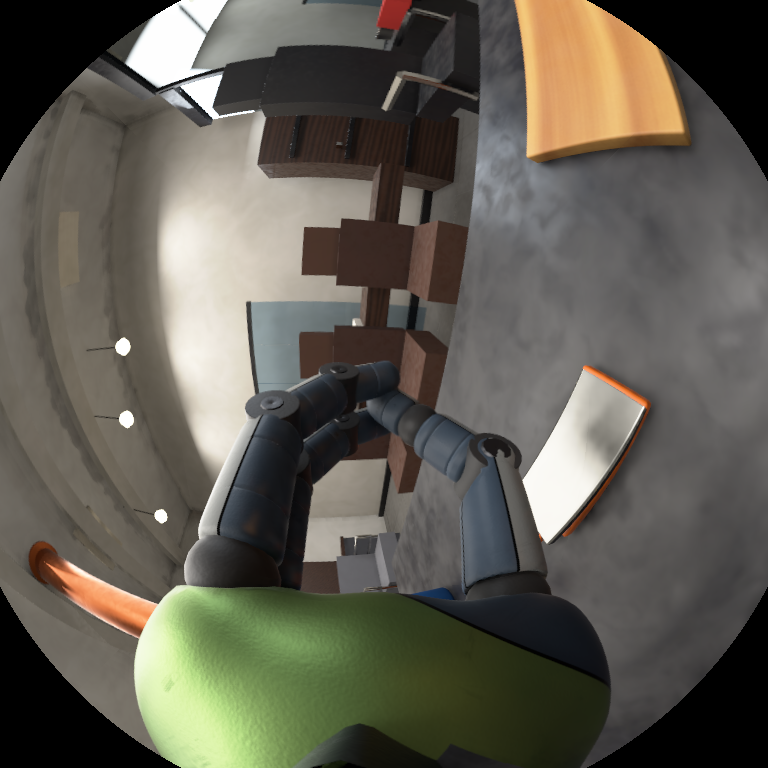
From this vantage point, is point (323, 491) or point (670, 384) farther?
point (323, 491)

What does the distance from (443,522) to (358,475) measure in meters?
4.001

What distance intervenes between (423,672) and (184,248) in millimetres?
3348

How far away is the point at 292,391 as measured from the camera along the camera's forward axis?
0.082m

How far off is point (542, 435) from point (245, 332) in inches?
121.24

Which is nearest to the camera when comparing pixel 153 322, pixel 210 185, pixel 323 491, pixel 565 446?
pixel 565 446

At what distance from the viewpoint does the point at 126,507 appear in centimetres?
196.8

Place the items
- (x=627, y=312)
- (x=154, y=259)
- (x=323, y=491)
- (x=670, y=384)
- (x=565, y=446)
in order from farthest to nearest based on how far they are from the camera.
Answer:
(x=323, y=491) → (x=154, y=259) → (x=565, y=446) → (x=627, y=312) → (x=670, y=384)

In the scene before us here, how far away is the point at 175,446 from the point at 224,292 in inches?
103.97

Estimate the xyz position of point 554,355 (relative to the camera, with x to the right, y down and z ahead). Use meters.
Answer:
(0.106, -0.018, 0.138)

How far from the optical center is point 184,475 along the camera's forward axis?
344.0cm

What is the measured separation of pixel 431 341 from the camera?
156.1 centimetres

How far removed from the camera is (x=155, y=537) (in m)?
2.322

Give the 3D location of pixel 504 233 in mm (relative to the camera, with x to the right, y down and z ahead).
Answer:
(98, -123, 174)

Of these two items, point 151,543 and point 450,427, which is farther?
point 151,543

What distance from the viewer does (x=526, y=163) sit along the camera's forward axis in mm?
127

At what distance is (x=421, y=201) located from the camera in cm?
232.4

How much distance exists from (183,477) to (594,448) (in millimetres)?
5207

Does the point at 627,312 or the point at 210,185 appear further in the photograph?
the point at 210,185

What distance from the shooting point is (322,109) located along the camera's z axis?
0.614m

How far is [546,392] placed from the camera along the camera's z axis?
146 millimetres

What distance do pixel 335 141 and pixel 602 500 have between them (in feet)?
8.260

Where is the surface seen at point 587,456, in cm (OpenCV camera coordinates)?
(10.0, 3.6, 9.8)
